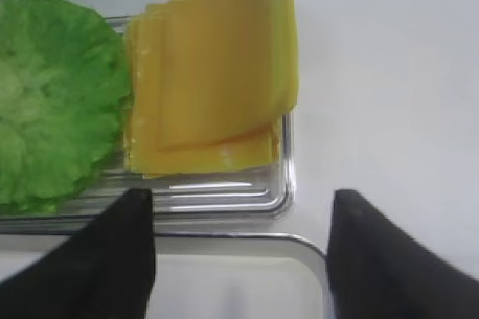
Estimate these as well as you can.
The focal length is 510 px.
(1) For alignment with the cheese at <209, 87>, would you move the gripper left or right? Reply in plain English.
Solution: Measured against the claw, the cheese at <209, 87> lies left.
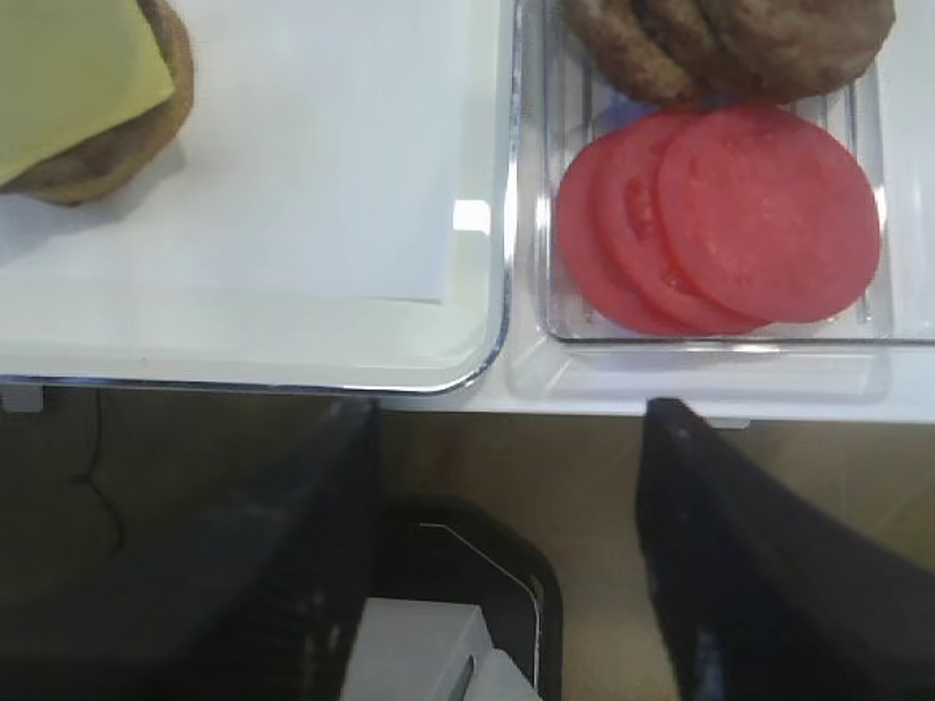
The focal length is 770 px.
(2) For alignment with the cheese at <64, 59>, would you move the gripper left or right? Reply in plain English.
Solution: Measured against the claw, the cheese at <64, 59> lies left.
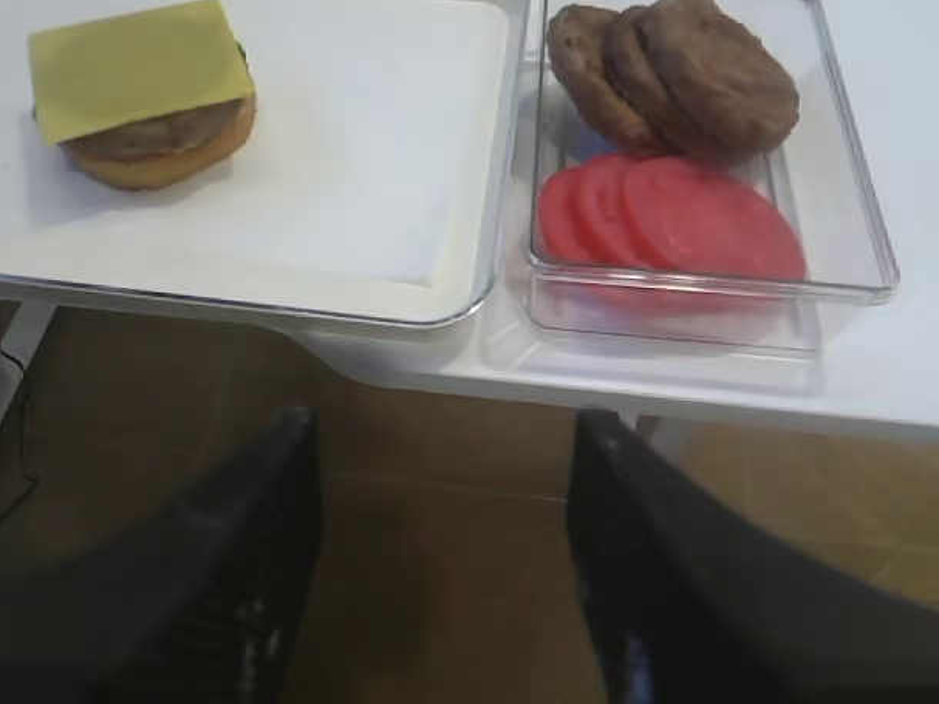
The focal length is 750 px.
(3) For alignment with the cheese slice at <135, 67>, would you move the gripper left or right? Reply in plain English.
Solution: Measured against the claw, the cheese slice at <135, 67> lies left.
